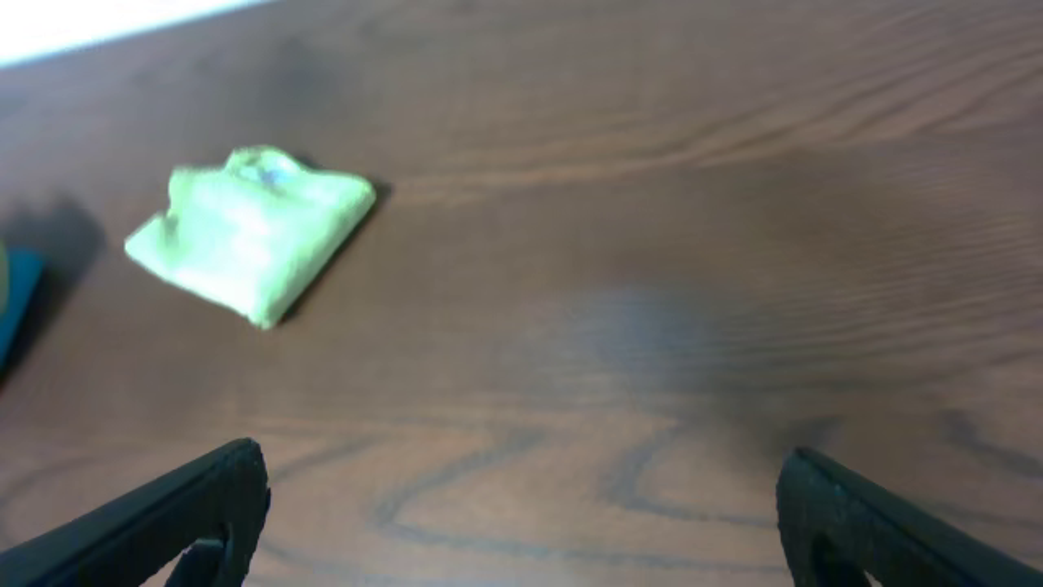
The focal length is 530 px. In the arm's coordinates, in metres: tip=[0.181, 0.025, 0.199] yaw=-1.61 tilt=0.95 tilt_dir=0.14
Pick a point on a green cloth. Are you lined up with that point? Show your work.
Green cloth: at (240, 243)
Going straight down, the gripper lands at: (617, 549)
Offset right in the image ≈ -0.248 m
Offset up in the image ≈ 0.197 m
Image right, in the arm's axes = (cos(yaw), sin(yaw)) = (cos(-1.61), sin(-1.61)) = (-0.039, -0.999)
Image up, in the arm's axes = (-sin(yaw), cos(yaw)) = (0.999, -0.039)
Move = offset right × image right + offset up × image up = -0.248 × (-0.039, -0.999) + 0.197 × (0.999, -0.039) = (0.206, 0.240) m
Target = tip + move = (0.181, 0.025) + (0.206, 0.240) = (0.387, 0.265) m
Length of the move = √(0.206² + 0.240²) = 0.316 m
Lined up (within 0.02 m)? 0.316 ≥ 0.02, so no
